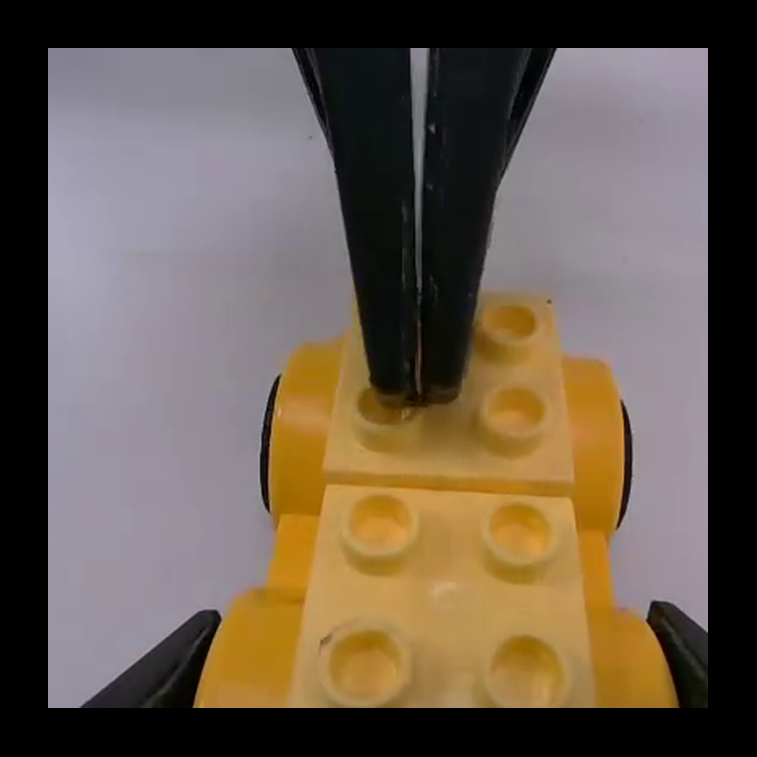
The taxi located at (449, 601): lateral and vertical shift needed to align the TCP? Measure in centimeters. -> Right 0.1 cm and up 2.4 cm
